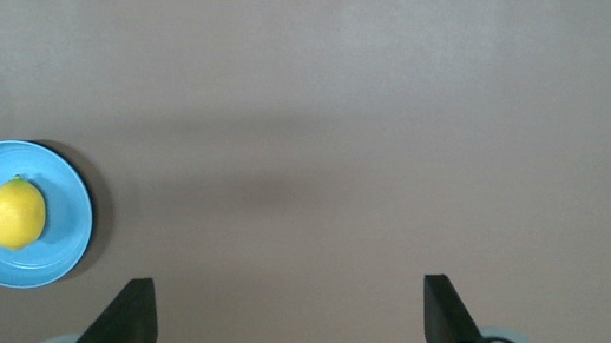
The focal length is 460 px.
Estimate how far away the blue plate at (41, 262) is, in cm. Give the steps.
Physical size ≈ 19.7 cm
Edges: (16, 140), (16, 287)
Apparent size = 287 − 140 = 147 px
Depth = focal length × physical size ÷ apparent size = 460 × 19.7 ÷ 147 = 61.6 cm
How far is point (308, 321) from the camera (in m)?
0.62
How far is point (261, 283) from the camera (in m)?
0.62
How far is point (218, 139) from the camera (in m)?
0.60
